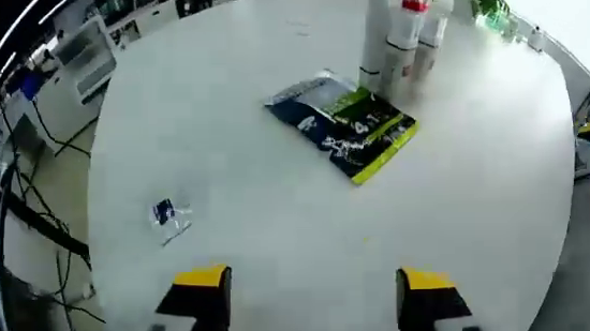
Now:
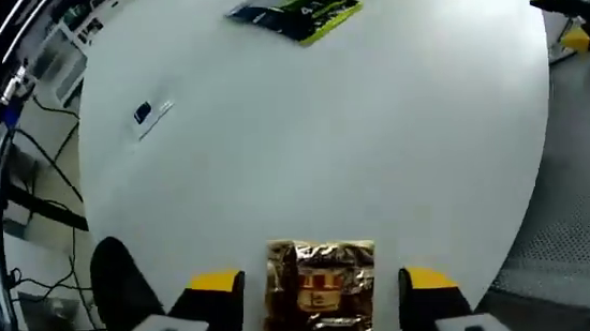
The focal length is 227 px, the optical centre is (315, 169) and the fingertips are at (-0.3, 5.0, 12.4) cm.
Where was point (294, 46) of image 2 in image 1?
[343, 180]
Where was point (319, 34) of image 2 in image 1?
[373, 169]
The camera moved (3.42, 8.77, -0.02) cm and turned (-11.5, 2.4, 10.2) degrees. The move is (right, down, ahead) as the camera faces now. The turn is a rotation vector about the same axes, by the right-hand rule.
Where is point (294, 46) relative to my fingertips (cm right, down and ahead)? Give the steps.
In image 1: (343, 180)
Lens distortion: too large to triangulate
Estimated depth ≈ 19.2 cm
Right of the camera ≈ -2.0 cm
Down from the camera ≈ -11.6 cm
From the fingertips = (right, down, depth) - fingertips = (-2.0, -11.6, 19.2) - (-0.3, 5.0, 12.4) = (-1.7, -16.6, 6.8) cm
Would the fingertips close on that exact spot? no
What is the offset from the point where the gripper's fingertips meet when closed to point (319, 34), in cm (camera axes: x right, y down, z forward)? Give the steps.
In image 1: (373, 169)
Lens distortion: too large to triangulate
Estimated depth ≈ 19.6 cm
Right of the camera ≈ 0.3 cm
Down from the camera ≈ -13.3 cm
From the fingertips = (right, down, depth) - fingertips = (0.3, -13.3, 19.6) - (-0.3, 5.0, 12.4) = (0.6, -18.3, 7.2) cm
Would the fingertips close on that exact spot? no
